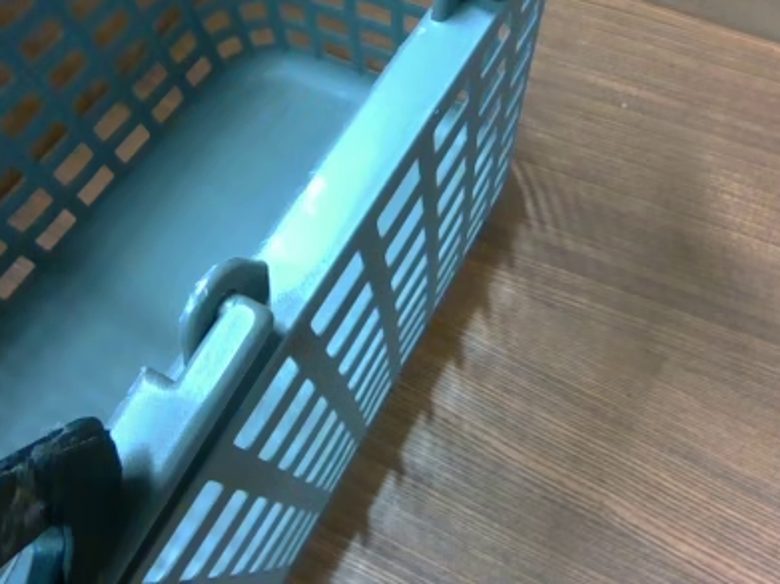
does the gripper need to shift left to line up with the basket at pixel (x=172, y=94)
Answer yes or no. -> Yes.
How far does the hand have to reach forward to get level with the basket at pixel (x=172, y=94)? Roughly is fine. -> Along the gripper's pointing direction, the basket at pixel (x=172, y=94) lies ahead of the fingertips by 15in.
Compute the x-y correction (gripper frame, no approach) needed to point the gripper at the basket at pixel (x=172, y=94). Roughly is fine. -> The sideways and vertical offset from the gripper's axis to the basket at pixel (x=172, y=94) is 8in left and 2in down.
